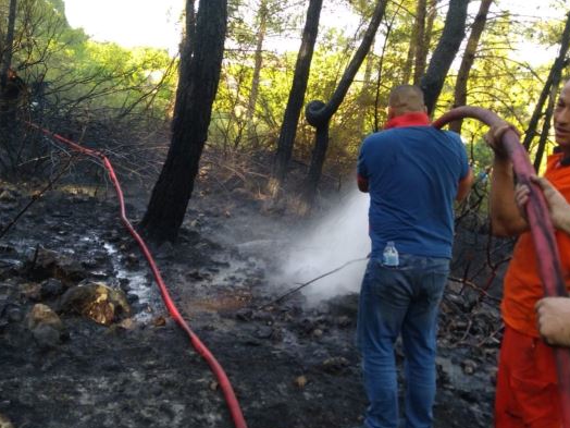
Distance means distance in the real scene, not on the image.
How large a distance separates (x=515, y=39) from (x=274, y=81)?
658 centimetres

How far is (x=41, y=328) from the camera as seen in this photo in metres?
3.91

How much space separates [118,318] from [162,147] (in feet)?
15.8

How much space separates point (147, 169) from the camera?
9.82m

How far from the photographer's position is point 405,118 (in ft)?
10.7

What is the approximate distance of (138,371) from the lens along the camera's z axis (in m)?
3.73

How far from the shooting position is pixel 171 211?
21.8 feet

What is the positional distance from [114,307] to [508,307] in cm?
326

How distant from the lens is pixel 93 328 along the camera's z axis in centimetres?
424

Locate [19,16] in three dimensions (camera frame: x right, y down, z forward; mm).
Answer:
(-7244, -5375, 14384)

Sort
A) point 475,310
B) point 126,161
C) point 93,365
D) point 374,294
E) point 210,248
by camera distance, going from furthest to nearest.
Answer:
point 126,161, point 210,248, point 475,310, point 93,365, point 374,294

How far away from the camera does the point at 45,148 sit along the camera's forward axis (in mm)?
8956

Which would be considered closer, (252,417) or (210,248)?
(252,417)

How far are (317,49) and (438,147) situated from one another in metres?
13.7

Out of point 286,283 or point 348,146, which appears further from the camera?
point 348,146

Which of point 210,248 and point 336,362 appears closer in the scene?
point 336,362

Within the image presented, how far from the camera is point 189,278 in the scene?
19.3ft

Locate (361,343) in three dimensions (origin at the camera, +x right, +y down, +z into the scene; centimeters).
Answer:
(48, 81, 325)

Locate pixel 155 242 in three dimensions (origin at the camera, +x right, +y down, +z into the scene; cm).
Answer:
(-164, 36, 663)

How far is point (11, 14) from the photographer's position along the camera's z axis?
12699mm

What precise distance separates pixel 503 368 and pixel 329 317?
111 inches

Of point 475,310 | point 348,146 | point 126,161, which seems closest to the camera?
point 475,310

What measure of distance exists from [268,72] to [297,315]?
1181cm
